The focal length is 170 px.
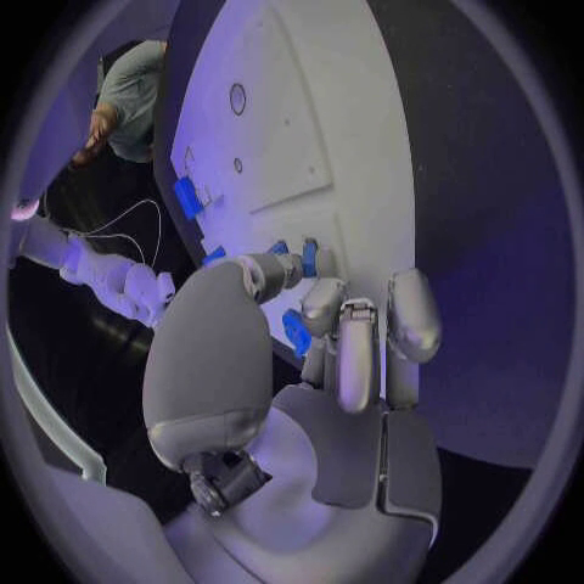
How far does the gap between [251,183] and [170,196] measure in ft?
1.366

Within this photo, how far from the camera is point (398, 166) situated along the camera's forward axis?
69 mm

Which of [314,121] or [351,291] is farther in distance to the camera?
[351,291]

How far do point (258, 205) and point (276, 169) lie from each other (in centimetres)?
4.2

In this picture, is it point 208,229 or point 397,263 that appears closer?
point 397,263

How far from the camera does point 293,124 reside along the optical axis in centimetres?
8.4

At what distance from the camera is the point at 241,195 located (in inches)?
6.11

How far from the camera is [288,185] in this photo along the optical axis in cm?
11.3

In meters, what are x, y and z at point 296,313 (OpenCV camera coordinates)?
(0.002, 0.023, 0.221)

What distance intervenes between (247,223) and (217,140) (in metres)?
0.083

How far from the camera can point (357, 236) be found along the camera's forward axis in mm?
110

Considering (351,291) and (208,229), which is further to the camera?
(208,229)

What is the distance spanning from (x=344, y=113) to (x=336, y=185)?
0.125 feet

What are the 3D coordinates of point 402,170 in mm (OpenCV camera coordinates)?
(59, -53, 70)

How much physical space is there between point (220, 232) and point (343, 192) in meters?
0.209

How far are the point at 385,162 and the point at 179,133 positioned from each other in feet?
0.953

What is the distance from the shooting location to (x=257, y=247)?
7.56 inches

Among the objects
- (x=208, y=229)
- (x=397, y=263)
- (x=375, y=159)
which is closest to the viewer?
(x=375, y=159)

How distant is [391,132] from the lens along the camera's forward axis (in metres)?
0.062

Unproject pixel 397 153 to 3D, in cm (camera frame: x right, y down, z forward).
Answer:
(5.5, -6.0, 6.6)

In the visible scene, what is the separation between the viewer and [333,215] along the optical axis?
0.355ft

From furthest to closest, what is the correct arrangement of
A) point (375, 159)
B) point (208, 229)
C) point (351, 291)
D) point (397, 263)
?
point (208, 229)
point (351, 291)
point (397, 263)
point (375, 159)

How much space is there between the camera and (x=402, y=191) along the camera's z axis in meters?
0.075
